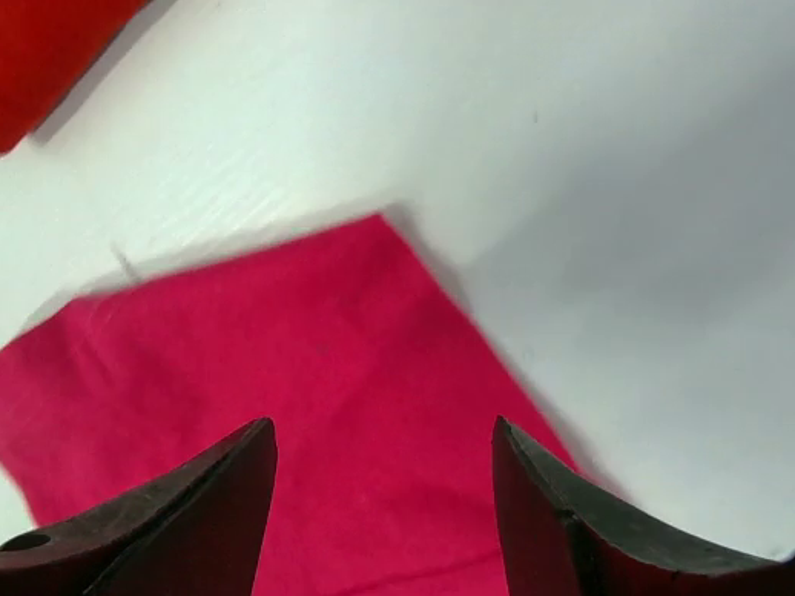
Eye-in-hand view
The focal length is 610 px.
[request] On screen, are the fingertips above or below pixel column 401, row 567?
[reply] above
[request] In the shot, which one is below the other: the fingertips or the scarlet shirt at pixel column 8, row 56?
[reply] the fingertips
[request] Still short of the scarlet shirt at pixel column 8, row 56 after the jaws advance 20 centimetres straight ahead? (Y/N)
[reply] N
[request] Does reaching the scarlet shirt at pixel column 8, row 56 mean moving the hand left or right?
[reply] left
